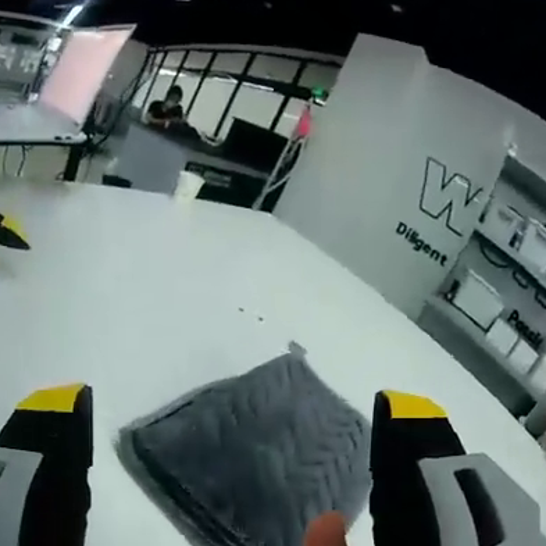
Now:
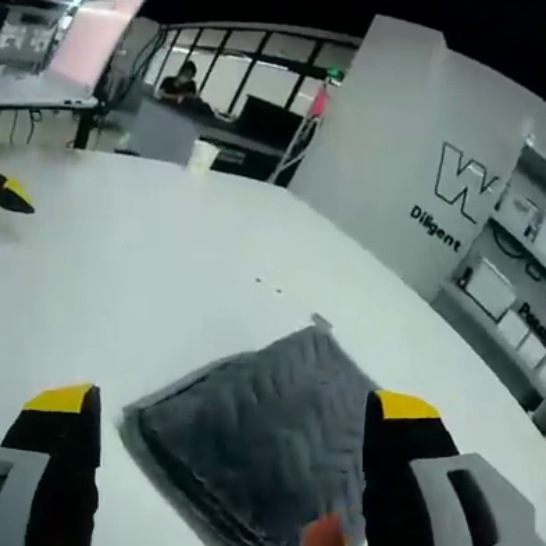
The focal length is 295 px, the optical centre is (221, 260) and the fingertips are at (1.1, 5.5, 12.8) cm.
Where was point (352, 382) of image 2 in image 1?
[324, 402]
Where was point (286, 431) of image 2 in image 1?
[262, 446]
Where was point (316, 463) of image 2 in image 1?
[289, 474]
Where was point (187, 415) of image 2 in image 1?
[175, 435]
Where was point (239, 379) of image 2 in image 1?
[220, 403]
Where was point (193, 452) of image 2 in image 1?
[181, 466]
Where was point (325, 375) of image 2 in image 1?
[299, 397]
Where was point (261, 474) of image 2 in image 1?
[241, 484]
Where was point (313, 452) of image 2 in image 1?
[287, 464]
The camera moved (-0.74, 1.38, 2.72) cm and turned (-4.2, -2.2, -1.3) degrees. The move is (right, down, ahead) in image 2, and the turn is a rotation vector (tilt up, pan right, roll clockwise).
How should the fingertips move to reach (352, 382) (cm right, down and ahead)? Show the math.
Same point in image 1: (324, 402)
Lens distortion: too large to triangulate
Depth ≈ 21.2 cm
Right of the camera ≈ 10.8 cm
Down from the camera ≈ 10.1 cm
From the fingertips = (right, down, depth) - fingertips = (10.8, 10.1, 21.2) - (1.1, 5.5, 12.8) = (9.7, 4.6, 8.4) cm
Between the fingers? no
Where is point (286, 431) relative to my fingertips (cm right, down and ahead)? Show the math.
Same point in image 1: (262, 446)
Lens distortion: too large to triangulate
Depth ≈ 16.2 cm
Right of the camera ≈ 4.1 cm
Down from the camera ≈ 10.9 cm
From the fingertips = (right, down, depth) - fingertips = (4.1, 10.9, 16.2) - (1.1, 5.5, 12.8) = (3.0, 5.4, 3.4) cm
Between the fingers? no
